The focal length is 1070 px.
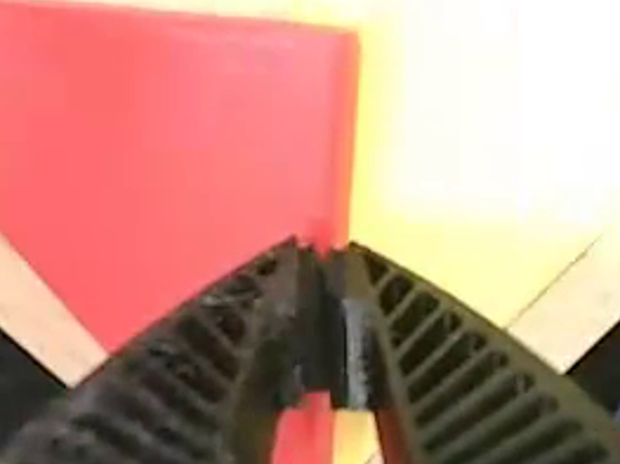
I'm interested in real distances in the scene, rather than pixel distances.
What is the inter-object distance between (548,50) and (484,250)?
0.093ft

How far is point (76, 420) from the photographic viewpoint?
0.10 meters

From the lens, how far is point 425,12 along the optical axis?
0.14 metres

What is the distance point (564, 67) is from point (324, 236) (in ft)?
0.13

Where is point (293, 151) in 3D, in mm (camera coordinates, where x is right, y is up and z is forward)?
(-2, 10, 134)

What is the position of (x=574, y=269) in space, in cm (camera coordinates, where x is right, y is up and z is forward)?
(3.5, -0.5, 14.3)

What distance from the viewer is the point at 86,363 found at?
15.3cm

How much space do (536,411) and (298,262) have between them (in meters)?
0.04

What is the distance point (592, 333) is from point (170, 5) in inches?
2.82

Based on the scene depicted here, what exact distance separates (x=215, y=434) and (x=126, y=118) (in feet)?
0.17

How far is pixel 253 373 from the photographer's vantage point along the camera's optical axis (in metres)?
0.11

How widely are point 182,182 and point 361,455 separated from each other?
45 mm

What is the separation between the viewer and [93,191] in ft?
0.47

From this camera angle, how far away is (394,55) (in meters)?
0.14

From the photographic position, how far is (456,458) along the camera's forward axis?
0.10m

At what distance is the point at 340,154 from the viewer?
13.5cm

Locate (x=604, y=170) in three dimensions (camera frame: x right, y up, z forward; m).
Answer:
(0.039, 0.008, 0.139)

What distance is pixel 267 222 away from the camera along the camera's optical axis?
0.14 metres
